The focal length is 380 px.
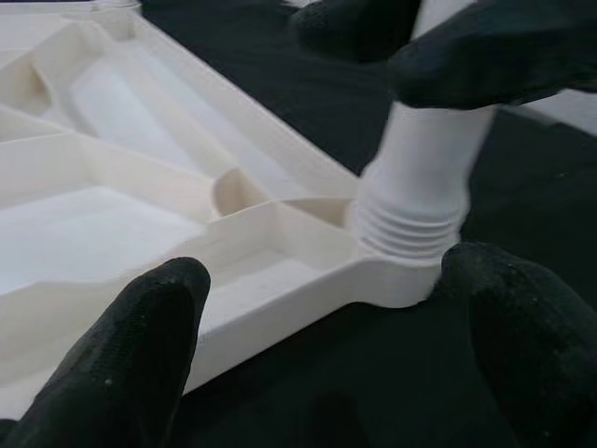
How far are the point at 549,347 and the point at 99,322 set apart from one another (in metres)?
0.078

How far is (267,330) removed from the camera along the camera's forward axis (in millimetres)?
141

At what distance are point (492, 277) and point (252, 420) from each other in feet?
0.327

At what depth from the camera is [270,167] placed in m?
0.250

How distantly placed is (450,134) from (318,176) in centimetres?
10.1

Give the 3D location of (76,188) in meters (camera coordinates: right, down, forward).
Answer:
(-0.120, -0.019, 0.207)

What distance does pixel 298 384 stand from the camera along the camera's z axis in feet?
0.484

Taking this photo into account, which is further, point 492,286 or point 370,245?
point 370,245

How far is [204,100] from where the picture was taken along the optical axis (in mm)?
323

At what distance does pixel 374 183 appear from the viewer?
149 millimetres

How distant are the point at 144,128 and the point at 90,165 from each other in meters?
0.071

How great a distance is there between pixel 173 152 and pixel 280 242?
11.1 centimetres

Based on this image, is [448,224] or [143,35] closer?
[448,224]

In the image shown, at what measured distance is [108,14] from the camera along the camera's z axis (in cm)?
39.2

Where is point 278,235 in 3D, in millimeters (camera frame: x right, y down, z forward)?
(-9, 6, 181)

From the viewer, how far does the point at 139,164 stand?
189 millimetres

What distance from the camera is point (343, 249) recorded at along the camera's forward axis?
0.161 meters

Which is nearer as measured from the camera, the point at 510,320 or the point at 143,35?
the point at 510,320

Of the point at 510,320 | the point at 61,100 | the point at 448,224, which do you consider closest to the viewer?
the point at 510,320

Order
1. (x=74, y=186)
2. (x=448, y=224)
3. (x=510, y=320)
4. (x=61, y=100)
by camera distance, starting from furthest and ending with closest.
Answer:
1. (x=61, y=100)
2. (x=74, y=186)
3. (x=448, y=224)
4. (x=510, y=320)

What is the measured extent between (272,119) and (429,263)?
143 mm

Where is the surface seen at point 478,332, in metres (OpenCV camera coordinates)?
(0.040, 0.024, 0.082)

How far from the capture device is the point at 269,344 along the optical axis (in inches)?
5.87
